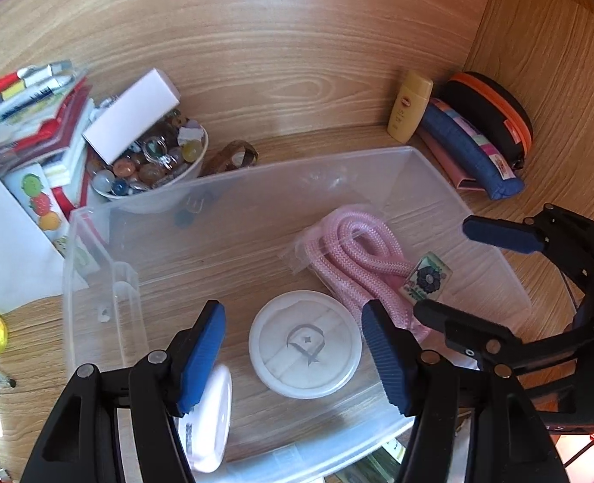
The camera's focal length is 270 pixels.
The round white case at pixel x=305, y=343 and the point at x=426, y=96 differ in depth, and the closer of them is the round white case at pixel x=305, y=343.
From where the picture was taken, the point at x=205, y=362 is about 8.5 cm away.
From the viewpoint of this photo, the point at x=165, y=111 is 15.3 cm away.
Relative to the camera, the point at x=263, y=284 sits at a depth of 19.2 cm.
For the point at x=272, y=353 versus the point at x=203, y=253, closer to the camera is the point at x=272, y=353.
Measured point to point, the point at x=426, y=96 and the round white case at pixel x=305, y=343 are 31.3 cm apart.
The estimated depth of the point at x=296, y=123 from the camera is 29.9 cm.
